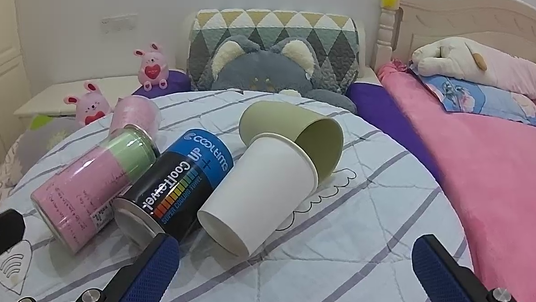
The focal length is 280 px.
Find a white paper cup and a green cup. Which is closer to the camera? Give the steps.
White paper cup: pixel (270, 179), depth: about 21.2 cm
Green cup: pixel (318, 135), depth: about 28.4 cm
Compare the depths: 21.2 < 28.4
Answer: white paper cup
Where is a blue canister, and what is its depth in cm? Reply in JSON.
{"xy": [165, 200], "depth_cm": 18.8}
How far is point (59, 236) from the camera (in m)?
0.16
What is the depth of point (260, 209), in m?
0.20
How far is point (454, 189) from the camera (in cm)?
55.7
